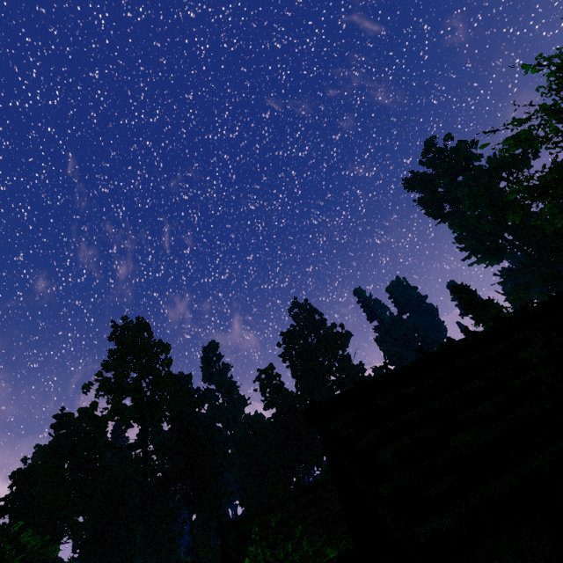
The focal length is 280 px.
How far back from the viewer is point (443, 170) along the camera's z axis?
71562 mm

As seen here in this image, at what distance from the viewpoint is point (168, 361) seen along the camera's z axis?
195 feet

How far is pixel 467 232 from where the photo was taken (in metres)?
76.3

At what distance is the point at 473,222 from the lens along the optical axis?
220 feet

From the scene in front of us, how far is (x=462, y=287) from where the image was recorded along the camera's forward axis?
4553 cm

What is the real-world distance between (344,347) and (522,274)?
4918cm

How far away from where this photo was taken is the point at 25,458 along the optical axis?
61969mm

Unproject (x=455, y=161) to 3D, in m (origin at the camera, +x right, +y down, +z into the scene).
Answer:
(44.71, -30.90, 72.44)

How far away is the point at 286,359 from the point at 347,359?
2029 cm

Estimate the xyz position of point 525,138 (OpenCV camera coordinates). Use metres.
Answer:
(49.65, -29.07, 57.25)

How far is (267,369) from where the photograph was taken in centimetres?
7131

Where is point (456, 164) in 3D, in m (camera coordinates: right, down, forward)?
(43.99, -29.44, 70.56)

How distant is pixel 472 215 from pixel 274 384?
2467 inches

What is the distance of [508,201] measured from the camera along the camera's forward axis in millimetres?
66125

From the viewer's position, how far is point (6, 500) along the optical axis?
40688 millimetres
